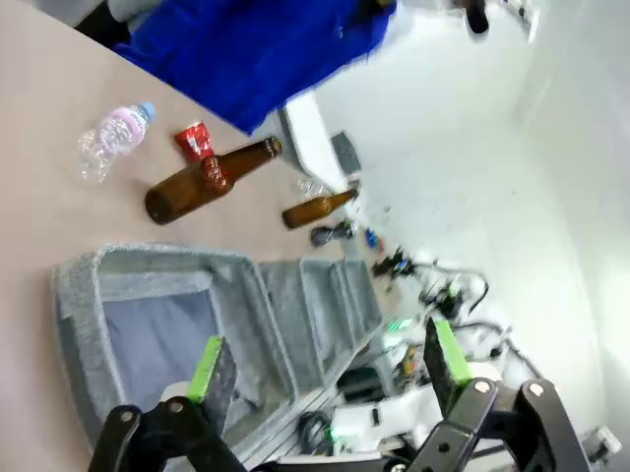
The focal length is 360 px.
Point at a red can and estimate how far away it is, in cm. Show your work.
Position in the image: (193, 140)
Edges: (182, 151), (209, 136)
Span in the image = √((209 - 182)² + (151 - 136)²) = 31 px
Physical span ≈ 4.9 cm
Depth = focal length · physical span / span in the image = 360 · 4.9 / 31 = 56.9 cm
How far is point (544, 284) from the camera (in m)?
2.987
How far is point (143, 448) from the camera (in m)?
0.086
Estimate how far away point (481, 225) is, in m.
3.290
